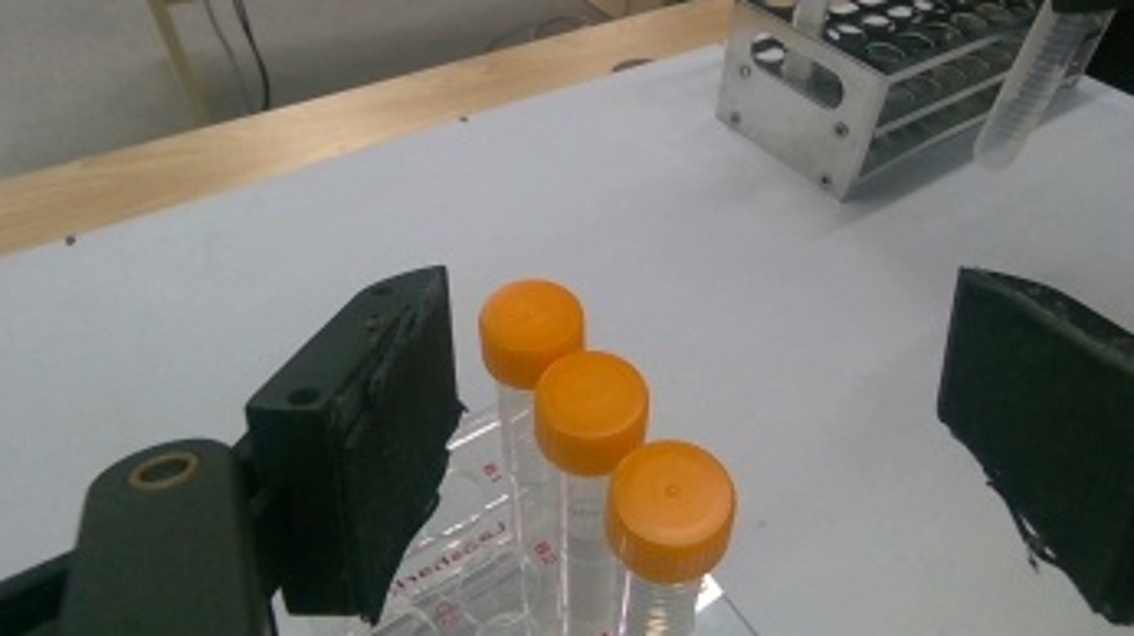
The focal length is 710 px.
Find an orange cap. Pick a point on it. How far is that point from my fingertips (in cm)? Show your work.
Where the fingertips would meet: at (690, 341), depth ≈ 11.2 cm
Orange cap: at (670, 496), depth ≈ 11.3 cm
Forward = object depth - fingertip depth = 11.3 - 11.2 = 0.1 cm
Right of the fingertips ≈ -0.3 cm
Down from the fingertips ≈ 2.5 cm
Total distance = √(forward² + right² + down²) = √(0.1² + (-0.3)² + 2.5²) = 2.5 cm
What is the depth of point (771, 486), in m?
0.25
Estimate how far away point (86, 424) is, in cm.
25.3
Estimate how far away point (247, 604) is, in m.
0.05
